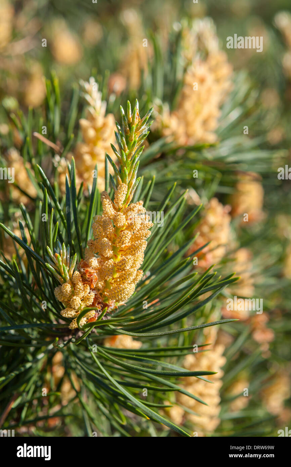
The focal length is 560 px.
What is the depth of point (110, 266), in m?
0.173
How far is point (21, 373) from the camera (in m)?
0.207
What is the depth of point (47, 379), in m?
0.221
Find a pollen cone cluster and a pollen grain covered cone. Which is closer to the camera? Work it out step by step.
Pollen cone cluster: pixel (198, 89), depth: about 25.6 cm
Pollen grain covered cone: pixel (118, 246), depth: about 17.4 cm
Comparison: 17.4 < 25.6
Closer: pollen grain covered cone
